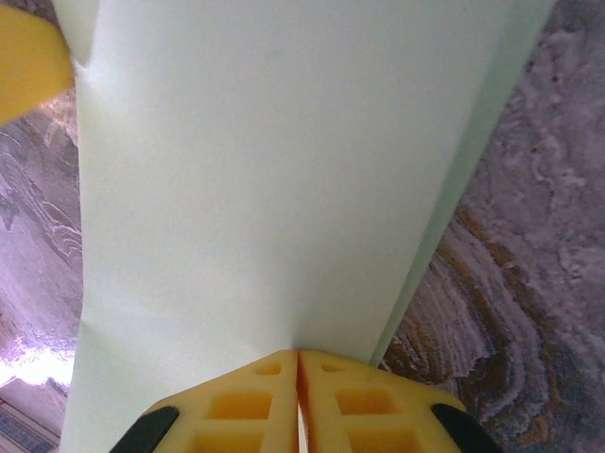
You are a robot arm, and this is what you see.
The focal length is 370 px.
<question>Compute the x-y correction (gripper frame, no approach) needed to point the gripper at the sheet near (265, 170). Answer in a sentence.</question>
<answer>The alignment correction needed for the sheet near (265, 170) in the gripper's frame is 9 mm left and 50 mm up.</answer>
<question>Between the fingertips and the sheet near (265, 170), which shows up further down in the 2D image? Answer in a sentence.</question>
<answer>The fingertips are further down in the 2D image.</answer>
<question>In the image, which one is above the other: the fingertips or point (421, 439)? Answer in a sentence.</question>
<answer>In the image, the fingertips are above point (421, 439).</answer>
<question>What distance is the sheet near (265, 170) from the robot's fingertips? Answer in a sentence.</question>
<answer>The sheet near (265, 170) lies roughly 51 mm from the fingertips.</answer>
